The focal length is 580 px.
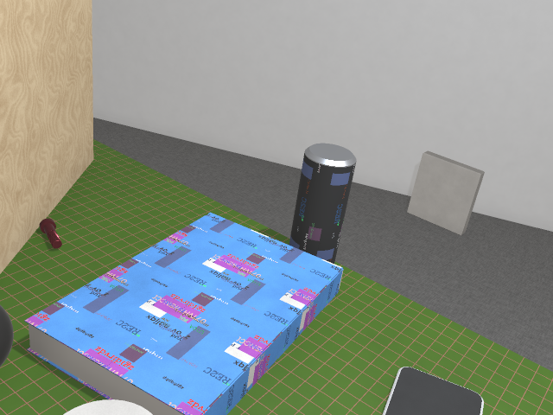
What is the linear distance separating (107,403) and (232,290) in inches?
8.40

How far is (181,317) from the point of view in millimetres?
488

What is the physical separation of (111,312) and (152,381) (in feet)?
0.282

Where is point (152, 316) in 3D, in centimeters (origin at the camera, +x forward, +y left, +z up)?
(48.5, 10.3, -9.0)

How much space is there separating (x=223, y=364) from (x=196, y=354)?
0.074 feet

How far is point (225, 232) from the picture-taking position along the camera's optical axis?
62.1cm

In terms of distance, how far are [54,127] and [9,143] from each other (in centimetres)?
10.7

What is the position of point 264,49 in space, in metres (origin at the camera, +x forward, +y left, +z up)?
(2.849, 0.057, 0.772)

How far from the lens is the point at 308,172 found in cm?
57.8

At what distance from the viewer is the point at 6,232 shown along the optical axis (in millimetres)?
558

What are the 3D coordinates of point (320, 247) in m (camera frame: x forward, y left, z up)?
(0.606, -0.047, -0.042)

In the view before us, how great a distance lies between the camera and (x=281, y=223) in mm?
2505

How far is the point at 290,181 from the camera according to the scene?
9.497 ft

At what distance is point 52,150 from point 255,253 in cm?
25.6

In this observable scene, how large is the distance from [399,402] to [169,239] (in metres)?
0.275

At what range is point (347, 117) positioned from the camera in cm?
286.5

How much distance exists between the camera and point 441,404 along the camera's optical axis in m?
0.468

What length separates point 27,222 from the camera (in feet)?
1.984
